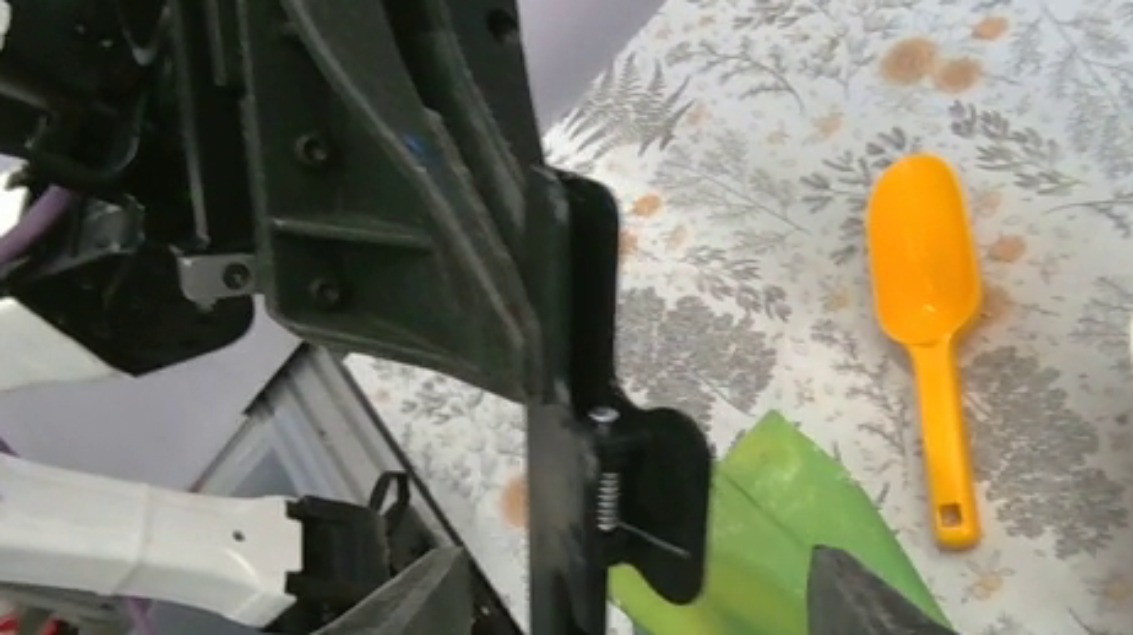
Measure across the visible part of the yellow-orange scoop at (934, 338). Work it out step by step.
True size ≈ 22.6 cm
Endpoints: (907, 158), (966, 546)
Apparent size = √((966 − 907)² + (546 − 158)²) = 392 px
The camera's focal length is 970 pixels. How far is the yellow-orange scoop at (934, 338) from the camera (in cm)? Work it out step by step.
Depth = focal length × true size / apparent size = 970 × 22.6 / 392 = 55.9 cm
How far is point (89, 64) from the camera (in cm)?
24.6
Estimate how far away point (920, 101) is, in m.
0.64
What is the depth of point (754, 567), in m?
0.38
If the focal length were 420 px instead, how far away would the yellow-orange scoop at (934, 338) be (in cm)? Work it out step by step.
Depth = focal length × true size / apparent size = 420 × 22.6 / 392 = 24.2 cm
